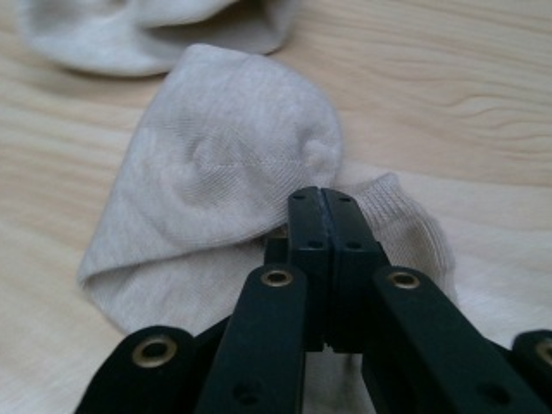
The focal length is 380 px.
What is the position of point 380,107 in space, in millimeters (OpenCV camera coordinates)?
(39, -37, 140)

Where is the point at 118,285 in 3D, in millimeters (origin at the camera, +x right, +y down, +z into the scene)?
(-39, 20, 94)

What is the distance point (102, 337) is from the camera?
4.05 inches

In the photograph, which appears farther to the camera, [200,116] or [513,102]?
[513,102]

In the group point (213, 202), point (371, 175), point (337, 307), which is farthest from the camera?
point (371, 175)

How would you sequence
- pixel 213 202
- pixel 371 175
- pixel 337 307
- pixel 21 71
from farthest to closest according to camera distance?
pixel 21 71
pixel 371 175
pixel 213 202
pixel 337 307

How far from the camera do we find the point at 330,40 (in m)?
0.156

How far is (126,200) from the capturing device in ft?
0.338

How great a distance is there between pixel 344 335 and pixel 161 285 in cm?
4.6

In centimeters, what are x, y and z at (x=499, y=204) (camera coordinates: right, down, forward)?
(7.4, -0.1, 12.1)

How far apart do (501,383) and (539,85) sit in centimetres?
14.2

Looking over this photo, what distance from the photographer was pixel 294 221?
0.085 meters

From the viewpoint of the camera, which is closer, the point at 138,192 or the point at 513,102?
the point at 138,192

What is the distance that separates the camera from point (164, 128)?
0.117 metres

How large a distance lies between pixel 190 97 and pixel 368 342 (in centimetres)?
9.0

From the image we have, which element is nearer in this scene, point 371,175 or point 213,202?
point 213,202

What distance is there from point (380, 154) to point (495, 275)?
0.173 ft

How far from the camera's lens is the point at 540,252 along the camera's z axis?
0.114 metres

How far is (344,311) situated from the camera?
76mm

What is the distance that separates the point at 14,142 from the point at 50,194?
1.10 inches

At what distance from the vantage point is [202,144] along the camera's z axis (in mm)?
113

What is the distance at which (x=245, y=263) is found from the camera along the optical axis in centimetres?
9.6

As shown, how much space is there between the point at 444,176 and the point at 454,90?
4.1 centimetres
